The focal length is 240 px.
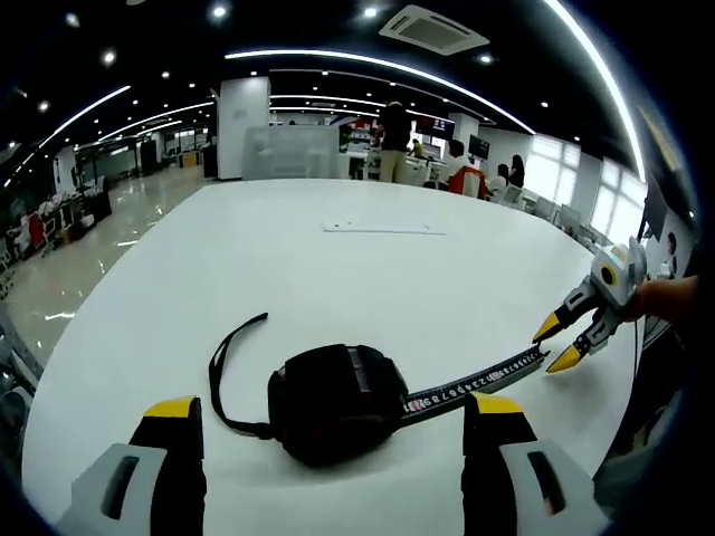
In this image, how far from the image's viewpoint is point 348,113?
489.4 cm

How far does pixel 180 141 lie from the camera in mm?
3888

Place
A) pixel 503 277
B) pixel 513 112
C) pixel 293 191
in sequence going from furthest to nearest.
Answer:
pixel 513 112
pixel 293 191
pixel 503 277

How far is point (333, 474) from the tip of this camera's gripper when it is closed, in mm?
78

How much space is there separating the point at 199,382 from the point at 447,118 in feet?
23.184

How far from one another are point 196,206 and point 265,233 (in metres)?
0.370

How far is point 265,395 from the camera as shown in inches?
6.89

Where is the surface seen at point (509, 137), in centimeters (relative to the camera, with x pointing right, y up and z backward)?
(425.3, 380.1, -420.8)

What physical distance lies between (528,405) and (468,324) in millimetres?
128

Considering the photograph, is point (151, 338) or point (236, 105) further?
point (236, 105)

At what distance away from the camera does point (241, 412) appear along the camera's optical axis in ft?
0.520

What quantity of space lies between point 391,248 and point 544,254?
19.46 inches

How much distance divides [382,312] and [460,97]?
614.6 centimetres

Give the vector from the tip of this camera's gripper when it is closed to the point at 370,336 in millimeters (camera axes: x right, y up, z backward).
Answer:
(21, 3, -125)

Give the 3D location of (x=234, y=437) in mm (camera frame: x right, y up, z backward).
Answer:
(-87, -119, -140)

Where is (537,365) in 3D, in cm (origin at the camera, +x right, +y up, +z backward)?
(22.9, -9.9, -20.3)

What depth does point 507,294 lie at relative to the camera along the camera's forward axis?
1.051 feet

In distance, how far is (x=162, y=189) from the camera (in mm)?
3218

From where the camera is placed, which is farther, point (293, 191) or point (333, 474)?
point (293, 191)

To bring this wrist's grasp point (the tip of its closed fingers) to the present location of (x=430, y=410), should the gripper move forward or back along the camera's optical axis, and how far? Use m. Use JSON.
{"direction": "forward", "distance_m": 0.052}

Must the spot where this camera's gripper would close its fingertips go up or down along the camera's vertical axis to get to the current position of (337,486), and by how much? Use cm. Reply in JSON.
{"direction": "down", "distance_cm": 8.1}

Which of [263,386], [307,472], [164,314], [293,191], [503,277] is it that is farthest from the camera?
[293,191]

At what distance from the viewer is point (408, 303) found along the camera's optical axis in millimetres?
287

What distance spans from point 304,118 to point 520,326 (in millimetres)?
6429

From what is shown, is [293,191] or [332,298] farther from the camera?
[293,191]

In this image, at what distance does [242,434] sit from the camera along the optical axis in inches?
5.62

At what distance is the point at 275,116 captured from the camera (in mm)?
4719
